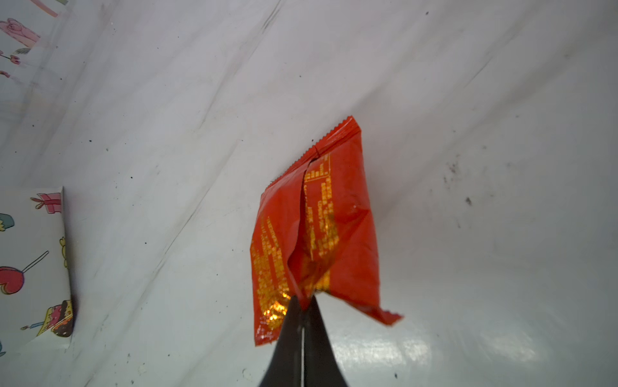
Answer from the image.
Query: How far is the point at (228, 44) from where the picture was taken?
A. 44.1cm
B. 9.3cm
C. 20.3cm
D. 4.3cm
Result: C.
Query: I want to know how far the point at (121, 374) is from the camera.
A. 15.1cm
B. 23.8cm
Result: B.
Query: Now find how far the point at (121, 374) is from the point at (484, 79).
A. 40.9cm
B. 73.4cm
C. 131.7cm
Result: A.
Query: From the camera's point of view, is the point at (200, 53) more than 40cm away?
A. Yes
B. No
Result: B.
